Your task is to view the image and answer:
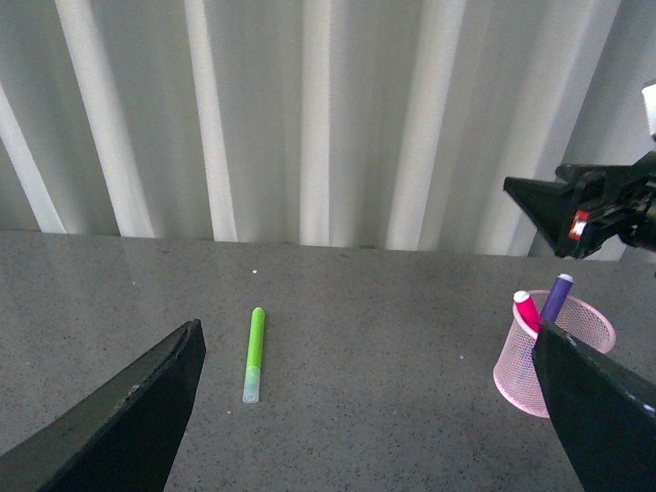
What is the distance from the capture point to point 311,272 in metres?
0.61

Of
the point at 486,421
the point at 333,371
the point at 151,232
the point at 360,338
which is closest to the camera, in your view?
the point at 486,421

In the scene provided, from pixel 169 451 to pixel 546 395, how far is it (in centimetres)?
8.5

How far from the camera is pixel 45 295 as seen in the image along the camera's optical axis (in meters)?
0.54

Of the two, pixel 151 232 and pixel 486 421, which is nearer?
pixel 486 421

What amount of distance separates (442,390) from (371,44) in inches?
17.01

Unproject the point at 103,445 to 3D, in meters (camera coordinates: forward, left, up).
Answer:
(0.063, 0.035, -0.030)

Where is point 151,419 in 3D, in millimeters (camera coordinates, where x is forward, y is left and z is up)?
(76, 33, -31)

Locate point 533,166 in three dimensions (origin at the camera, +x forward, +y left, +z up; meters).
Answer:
(0.596, -0.302, 0.126)

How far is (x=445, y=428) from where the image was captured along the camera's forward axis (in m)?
0.39

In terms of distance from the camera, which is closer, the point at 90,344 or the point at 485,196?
the point at 90,344

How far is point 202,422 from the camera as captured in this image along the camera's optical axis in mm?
385

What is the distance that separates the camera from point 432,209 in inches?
25.25

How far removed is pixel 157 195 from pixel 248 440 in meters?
0.43

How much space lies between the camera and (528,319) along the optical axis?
1.290ft

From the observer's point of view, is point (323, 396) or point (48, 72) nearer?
point (323, 396)

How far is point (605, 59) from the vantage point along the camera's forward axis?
0.55 metres

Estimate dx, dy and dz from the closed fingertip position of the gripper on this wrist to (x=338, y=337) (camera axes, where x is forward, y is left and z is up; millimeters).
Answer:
(391, -4, -82)

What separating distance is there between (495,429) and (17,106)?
0.70 meters

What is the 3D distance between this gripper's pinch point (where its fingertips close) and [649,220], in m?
0.27

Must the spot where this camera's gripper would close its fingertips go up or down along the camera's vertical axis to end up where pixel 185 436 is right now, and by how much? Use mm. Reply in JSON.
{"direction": "down", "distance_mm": 148}

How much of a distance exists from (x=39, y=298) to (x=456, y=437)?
1.756 ft

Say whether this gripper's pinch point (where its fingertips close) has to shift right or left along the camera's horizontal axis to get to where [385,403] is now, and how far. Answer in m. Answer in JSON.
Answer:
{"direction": "right", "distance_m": 0.050}

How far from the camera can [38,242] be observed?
0.66m

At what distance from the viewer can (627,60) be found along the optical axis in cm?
53.7

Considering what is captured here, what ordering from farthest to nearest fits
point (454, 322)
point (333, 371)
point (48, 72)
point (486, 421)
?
point (48, 72) > point (454, 322) > point (333, 371) > point (486, 421)

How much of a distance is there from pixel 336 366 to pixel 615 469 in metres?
0.39
